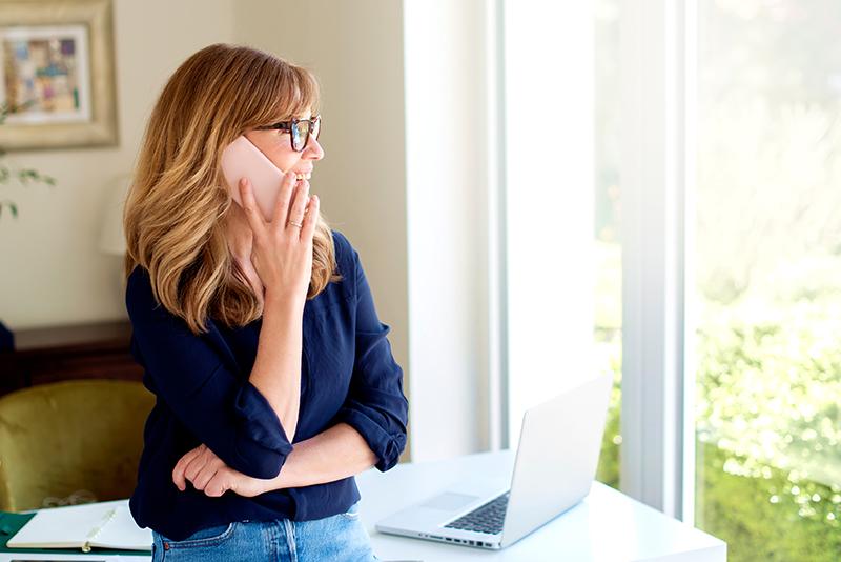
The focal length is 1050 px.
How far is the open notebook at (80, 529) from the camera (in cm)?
196.5
